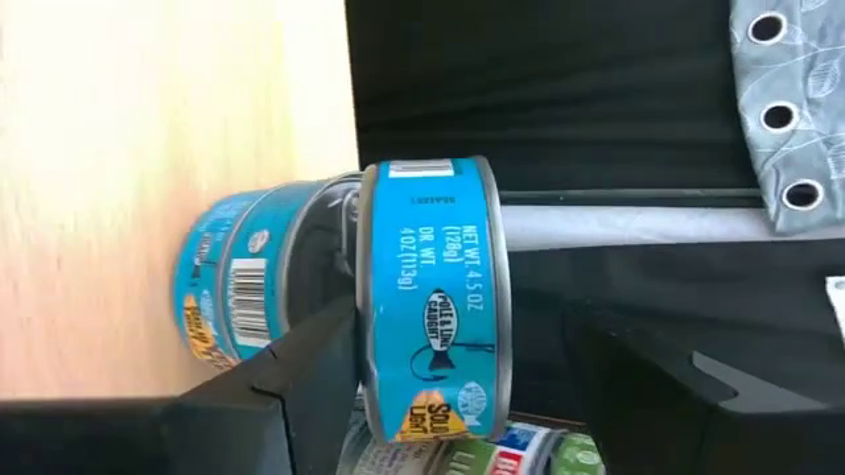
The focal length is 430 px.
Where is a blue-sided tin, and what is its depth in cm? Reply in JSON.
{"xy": [432, 289], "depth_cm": 9.2}
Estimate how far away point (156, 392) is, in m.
0.151
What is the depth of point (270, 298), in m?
0.128
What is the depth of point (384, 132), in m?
1.276
